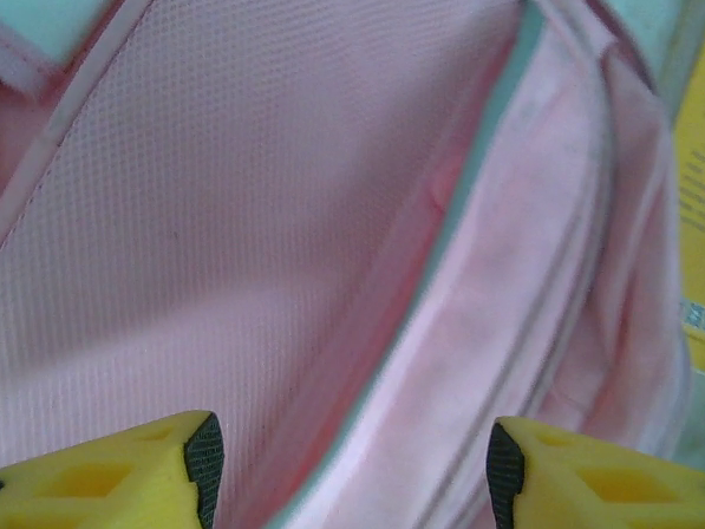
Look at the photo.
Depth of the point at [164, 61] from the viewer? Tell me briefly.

The camera is 11.9 cm from the point at [164, 61].

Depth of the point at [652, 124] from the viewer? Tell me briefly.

The camera is 17.5 cm from the point at [652, 124].

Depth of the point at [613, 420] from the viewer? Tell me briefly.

The camera is 16.5 cm from the point at [613, 420].

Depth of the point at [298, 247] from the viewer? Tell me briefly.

The camera is 13.6 cm from the point at [298, 247].

